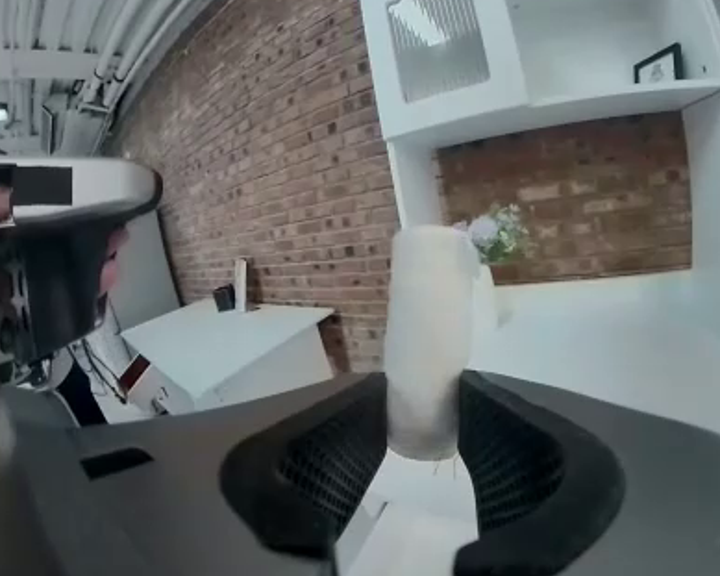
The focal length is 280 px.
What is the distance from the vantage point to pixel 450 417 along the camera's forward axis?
106mm

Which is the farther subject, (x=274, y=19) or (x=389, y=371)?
(x=274, y=19)

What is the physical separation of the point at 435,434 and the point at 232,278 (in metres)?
1.679

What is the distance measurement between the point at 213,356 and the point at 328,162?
2.607 feet

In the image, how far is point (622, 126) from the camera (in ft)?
1.397

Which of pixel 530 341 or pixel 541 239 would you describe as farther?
pixel 541 239

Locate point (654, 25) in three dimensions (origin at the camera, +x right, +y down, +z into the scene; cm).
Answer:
(64.9, -58.5, 22.5)

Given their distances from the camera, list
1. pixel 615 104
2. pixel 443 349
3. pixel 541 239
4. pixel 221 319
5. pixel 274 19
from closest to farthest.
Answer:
1. pixel 443 349
2. pixel 615 104
3. pixel 541 239
4. pixel 274 19
5. pixel 221 319

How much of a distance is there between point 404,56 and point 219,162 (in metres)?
1.256

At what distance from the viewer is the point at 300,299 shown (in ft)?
4.308

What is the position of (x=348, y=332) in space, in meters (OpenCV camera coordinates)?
(-0.049, 0.188, 1.216)

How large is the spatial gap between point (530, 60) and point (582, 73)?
0.446ft

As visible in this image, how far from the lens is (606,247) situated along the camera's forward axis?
566mm

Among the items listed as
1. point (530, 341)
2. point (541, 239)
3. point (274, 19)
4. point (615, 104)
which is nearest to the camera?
point (615, 104)

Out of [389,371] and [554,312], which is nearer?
[389,371]

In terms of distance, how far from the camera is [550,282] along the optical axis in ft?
2.101

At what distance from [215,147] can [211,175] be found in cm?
15.5

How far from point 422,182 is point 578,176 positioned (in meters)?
0.427

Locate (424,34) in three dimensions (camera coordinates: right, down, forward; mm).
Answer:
(100, -478, 385)

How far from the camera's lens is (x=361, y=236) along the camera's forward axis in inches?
39.62

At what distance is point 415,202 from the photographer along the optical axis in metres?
0.605

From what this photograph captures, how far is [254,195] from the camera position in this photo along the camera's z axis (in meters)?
1.265

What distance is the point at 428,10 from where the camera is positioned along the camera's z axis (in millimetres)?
361
